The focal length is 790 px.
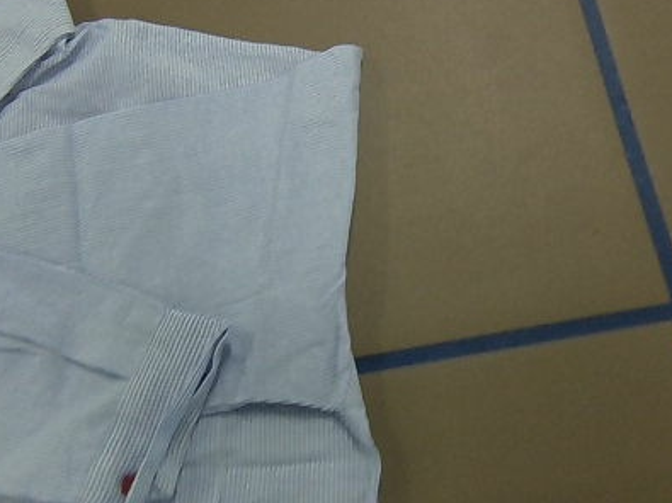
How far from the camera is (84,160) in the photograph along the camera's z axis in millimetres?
482

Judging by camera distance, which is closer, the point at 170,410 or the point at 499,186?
the point at 170,410

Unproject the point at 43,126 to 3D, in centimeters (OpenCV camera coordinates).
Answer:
(-18.2, -7.8, 49.3)

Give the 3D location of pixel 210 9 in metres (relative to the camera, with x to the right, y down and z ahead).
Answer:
(-0.081, -0.156, 0.512)

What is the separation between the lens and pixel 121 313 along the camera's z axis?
17.36 inches

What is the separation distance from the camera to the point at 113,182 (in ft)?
1.558

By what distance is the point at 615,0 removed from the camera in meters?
0.484

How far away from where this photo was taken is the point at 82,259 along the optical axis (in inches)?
18.04

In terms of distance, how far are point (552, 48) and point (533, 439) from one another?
0.766 ft

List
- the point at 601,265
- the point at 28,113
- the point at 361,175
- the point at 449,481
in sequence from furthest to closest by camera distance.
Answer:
the point at 28,113 → the point at 361,175 → the point at 601,265 → the point at 449,481

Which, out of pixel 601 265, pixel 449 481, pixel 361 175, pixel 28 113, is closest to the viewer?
pixel 449 481

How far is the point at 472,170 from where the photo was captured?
0.455 meters

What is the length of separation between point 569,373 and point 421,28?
0.228 m

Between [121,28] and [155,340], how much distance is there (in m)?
0.212

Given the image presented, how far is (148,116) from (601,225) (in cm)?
27.6

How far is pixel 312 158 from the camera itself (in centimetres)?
46.6

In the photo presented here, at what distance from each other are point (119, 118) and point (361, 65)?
0.153 metres

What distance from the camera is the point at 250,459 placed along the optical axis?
407 mm

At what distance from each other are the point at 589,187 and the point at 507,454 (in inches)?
6.18

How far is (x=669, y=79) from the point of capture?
1.518ft

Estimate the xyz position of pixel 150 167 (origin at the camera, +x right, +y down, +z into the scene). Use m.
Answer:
(-0.112, -0.051, 0.476)

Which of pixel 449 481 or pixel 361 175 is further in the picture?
pixel 361 175

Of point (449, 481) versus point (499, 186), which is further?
point (499, 186)
